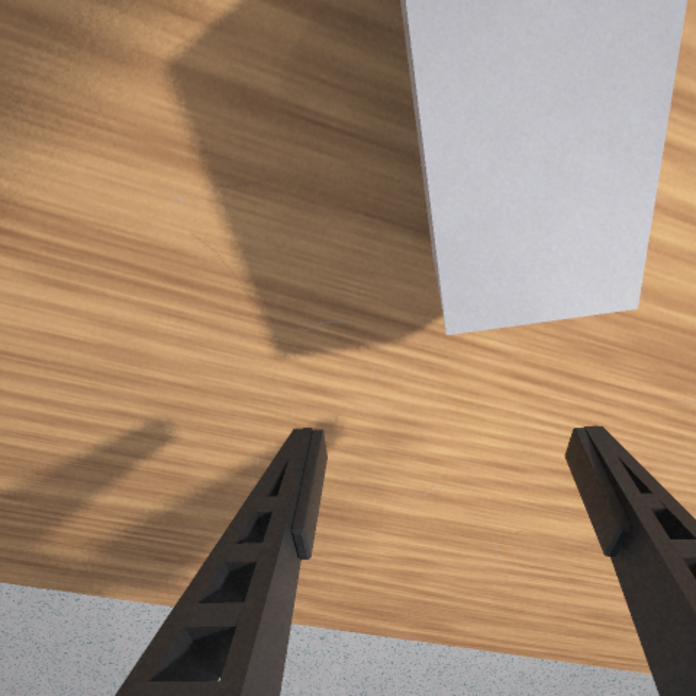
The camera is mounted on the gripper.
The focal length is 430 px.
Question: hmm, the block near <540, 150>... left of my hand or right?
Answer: Right

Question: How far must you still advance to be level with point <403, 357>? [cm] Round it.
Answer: 5 centimeters

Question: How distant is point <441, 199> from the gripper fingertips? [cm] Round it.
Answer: 5 centimeters

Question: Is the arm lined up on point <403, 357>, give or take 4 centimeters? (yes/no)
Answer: Yes

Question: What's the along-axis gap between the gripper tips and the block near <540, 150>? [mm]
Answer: 14 millimeters

